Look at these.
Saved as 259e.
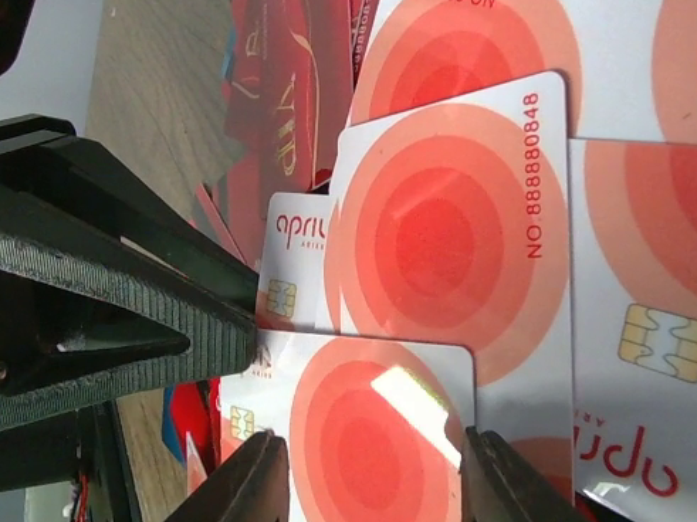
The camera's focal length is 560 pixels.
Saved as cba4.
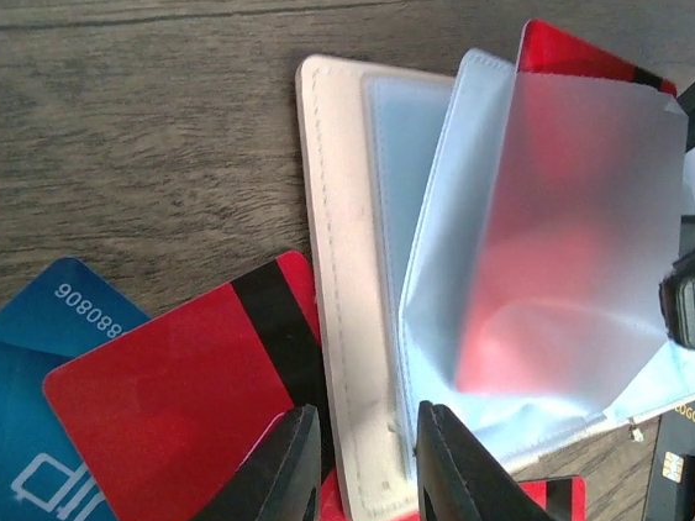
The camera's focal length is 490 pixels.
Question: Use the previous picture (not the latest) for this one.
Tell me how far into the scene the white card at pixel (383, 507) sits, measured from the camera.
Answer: Approximately 11 cm.

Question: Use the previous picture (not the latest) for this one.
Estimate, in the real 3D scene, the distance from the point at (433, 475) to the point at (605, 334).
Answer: Approximately 4 cm.

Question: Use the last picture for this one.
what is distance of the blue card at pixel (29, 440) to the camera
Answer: Approximately 8 cm.

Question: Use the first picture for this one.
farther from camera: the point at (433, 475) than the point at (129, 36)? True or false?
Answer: False.

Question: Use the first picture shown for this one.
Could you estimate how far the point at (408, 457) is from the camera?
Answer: Approximately 11 cm.

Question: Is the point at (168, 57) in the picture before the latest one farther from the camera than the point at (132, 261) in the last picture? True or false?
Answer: True.

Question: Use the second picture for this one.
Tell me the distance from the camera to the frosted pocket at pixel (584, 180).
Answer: Approximately 10 cm.

